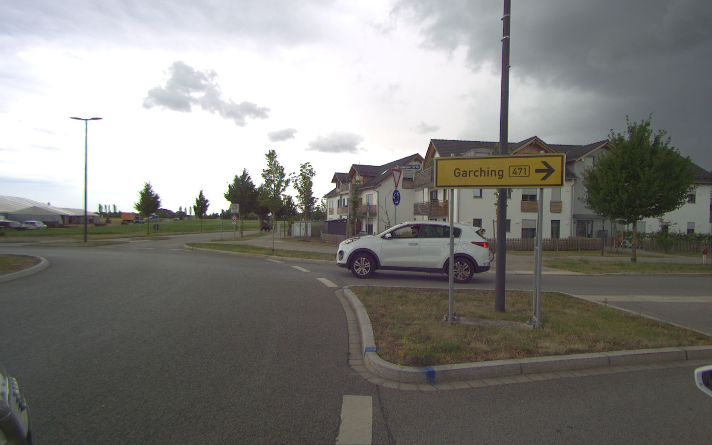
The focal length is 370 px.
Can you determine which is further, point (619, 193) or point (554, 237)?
point (554, 237)

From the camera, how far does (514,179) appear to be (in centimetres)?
512

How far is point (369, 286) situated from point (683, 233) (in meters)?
35.0

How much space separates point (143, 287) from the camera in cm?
754

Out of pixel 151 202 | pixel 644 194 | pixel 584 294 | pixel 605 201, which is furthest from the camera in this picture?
pixel 151 202

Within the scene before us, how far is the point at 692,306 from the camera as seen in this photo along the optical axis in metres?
6.97

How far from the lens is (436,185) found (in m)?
5.49

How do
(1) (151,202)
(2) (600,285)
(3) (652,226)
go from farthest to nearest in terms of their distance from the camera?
(1) (151,202) > (3) (652,226) > (2) (600,285)

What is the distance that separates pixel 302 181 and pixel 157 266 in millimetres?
23737

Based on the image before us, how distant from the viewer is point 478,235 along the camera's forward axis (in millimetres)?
9999

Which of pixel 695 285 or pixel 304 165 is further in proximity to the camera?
pixel 304 165

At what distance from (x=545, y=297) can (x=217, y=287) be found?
22.4ft

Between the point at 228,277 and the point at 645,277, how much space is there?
1254 cm

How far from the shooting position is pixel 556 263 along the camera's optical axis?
15291mm

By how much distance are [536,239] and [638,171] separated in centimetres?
1227

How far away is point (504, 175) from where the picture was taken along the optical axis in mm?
5155

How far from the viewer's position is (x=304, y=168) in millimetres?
35031

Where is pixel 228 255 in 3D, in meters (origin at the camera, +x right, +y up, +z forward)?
(-5.41, -1.21, 15.21)

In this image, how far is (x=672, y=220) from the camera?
34.7 meters

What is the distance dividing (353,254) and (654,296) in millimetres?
7014

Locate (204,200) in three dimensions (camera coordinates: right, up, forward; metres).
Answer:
(-23.43, 3.55, 55.30)

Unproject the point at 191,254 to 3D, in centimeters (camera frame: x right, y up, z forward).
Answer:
(-701, -118, 1532)

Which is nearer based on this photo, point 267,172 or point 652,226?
point 267,172
